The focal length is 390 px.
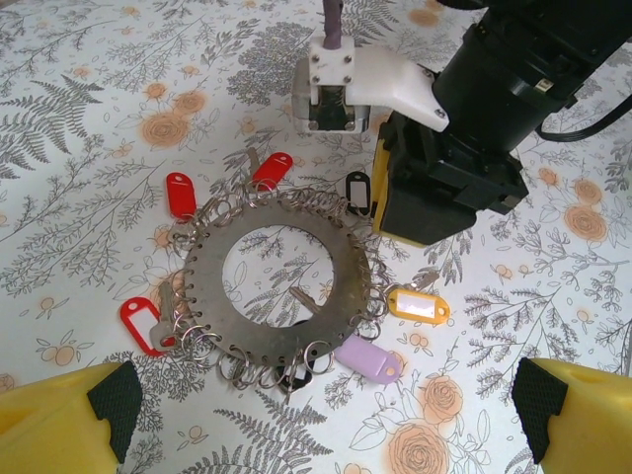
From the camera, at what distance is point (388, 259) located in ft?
1.02

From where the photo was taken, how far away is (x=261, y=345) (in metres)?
0.26

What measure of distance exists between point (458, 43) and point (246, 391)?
1.535 feet

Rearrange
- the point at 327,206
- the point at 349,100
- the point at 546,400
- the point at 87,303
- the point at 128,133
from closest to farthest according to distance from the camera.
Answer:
the point at 546,400
the point at 349,100
the point at 87,303
the point at 327,206
the point at 128,133

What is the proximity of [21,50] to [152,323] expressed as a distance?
1.137ft

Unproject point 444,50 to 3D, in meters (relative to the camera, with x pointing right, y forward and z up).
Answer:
(0.154, 0.468, 0.229)

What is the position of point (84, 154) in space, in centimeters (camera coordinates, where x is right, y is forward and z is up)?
(-20.8, 33.8, 7.4)

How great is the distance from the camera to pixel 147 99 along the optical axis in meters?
0.38

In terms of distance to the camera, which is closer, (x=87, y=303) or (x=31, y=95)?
(x=87, y=303)

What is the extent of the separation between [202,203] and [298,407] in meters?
0.18

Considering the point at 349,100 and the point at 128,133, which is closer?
the point at 349,100

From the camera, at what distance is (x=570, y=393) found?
0.243ft

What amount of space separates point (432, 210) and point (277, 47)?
0.32 metres

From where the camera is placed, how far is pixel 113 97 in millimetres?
376

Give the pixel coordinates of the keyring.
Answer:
(208, 297)

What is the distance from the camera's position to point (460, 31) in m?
0.49

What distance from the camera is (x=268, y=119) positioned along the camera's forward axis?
38.0 centimetres

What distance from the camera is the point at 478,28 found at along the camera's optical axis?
0.18 meters
